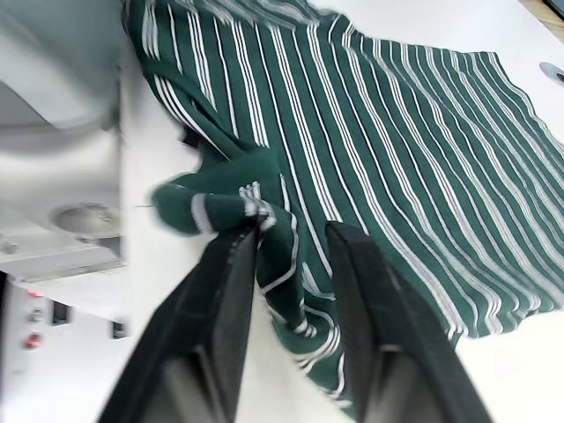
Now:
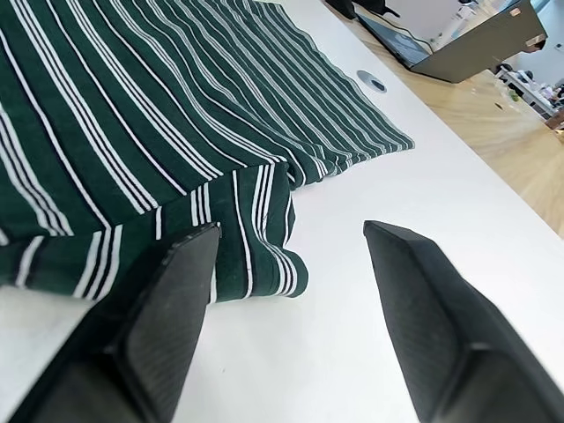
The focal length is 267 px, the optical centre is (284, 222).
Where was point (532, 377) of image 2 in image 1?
on the gripper
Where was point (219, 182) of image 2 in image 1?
moved
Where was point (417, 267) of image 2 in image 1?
on the gripper
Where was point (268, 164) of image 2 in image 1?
moved
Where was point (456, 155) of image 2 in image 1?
out of view
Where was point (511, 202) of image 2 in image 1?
out of view
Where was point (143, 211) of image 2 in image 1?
moved
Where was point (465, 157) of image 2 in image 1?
out of view
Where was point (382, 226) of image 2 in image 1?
on the gripper
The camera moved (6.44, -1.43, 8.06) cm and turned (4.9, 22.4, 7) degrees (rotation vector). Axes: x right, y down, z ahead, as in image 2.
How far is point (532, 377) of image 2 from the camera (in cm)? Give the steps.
Same point in image 1: it moves with the camera, so can't triangulate
Depth by eye ≈ 4.6 cm
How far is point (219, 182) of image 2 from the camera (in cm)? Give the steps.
Same point in image 1: it moved, so can't triangulate
Depth by eye ≈ 16.1 cm
